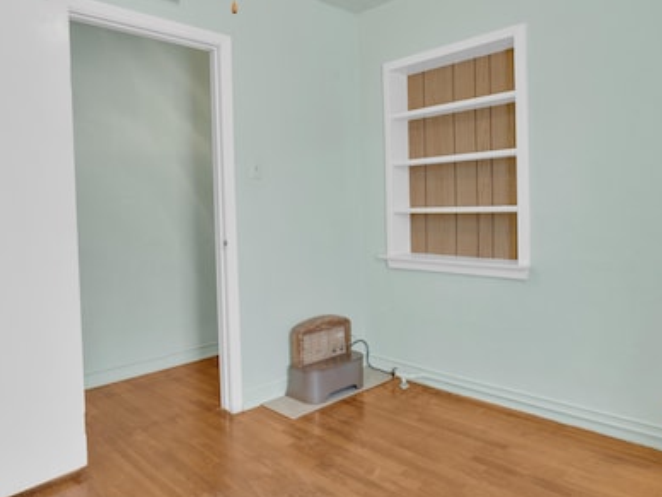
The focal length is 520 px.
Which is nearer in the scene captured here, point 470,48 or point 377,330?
point 470,48

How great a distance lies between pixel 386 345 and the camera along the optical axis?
11.6 ft

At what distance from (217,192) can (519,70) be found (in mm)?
1750

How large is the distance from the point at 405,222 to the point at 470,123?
788mm

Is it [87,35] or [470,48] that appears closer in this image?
[470,48]

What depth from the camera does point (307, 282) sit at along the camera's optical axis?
10.9ft

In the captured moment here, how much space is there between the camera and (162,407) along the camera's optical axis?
10.2ft

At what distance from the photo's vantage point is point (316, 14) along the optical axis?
128 inches

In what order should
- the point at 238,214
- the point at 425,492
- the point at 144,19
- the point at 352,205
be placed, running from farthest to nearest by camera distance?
the point at 352,205 → the point at 238,214 → the point at 144,19 → the point at 425,492

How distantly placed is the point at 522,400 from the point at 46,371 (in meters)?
2.29

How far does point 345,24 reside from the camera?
3.43m

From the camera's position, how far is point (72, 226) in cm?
229

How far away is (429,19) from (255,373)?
7.63ft

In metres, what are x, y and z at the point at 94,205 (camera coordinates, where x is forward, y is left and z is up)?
(3.50, 1.55, 0.29)

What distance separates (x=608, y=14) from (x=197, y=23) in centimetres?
203

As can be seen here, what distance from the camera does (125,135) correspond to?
11.8 feet

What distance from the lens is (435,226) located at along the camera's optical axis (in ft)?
10.9

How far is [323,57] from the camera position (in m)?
3.31

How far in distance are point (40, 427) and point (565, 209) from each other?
2.56 meters

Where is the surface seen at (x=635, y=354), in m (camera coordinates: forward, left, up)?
(2.38, -1.41, -0.48)

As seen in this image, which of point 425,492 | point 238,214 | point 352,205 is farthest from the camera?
point 352,205

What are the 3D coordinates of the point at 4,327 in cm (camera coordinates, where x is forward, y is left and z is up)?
(213, 128, -30)
